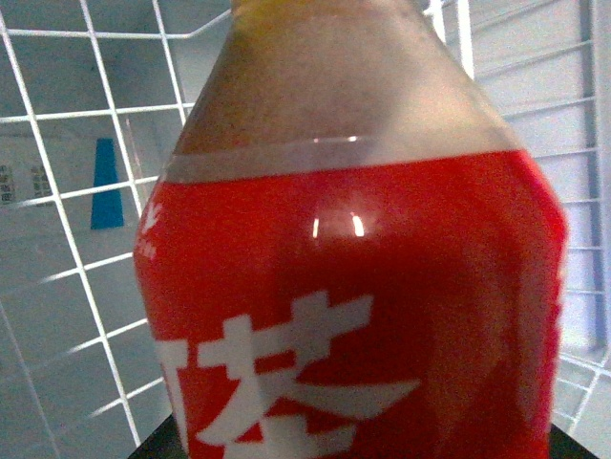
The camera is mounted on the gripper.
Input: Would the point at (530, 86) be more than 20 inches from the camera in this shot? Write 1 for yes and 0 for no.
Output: 0
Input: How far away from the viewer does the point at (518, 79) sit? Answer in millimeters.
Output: The depth is 336 millimeters.
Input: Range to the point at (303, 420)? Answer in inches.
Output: 3 inches from the camera.
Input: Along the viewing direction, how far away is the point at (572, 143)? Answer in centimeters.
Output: I'd say 32 centimeters.
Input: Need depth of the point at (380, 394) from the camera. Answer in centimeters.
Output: Somewhere near 8 centimeters.
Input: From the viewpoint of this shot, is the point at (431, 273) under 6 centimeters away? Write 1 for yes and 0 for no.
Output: 0
